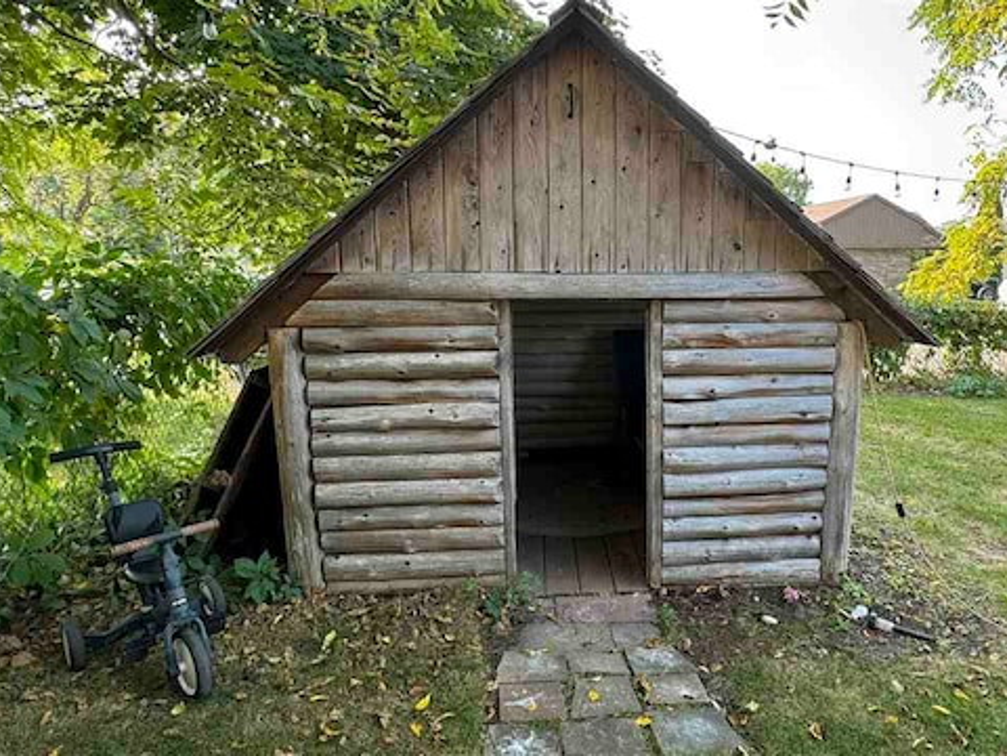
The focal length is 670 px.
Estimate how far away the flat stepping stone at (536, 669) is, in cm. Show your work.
Endpoints: (496, 669), (567, 669)
Real span: about 37.1 cm
Apparent span = 567 - 496 = 71 px
Distance = focal length * real span / apparent span = 670 * 37.1 / 71 = 350.1 cm
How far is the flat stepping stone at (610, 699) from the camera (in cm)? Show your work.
Endpoints: (570, 708), (640, 704)
Real span: about 34.0 cm
Apparent span = sqrt((640 - 570)^2 + (708 - 704)^2) = 70 px
Distance = focal length * real span / apparent span = 670 * 34.0 / 70 = 325.4 cm
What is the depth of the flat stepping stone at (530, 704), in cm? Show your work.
Endpoints: (497, 703), (564, 701)
Real span: about 32.4 cm
Apparent span = sqrt((564 - 497)^2 + (703 - 701)^2) = 67 px
Distance = focal length * real span / apparent span = 670 * 32.4 / 67 = 324.0 cm
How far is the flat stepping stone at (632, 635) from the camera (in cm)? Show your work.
Endpoints: (612, 638), (659, 630)
Real span: about 27.6 cm
Apparent span = sqrt((659 - 612)^2 + (638 - 630)^2) = 48 px
Distance = focal length * real span / apparent span = 670 * 27.6 / 48 = 385.2 cm
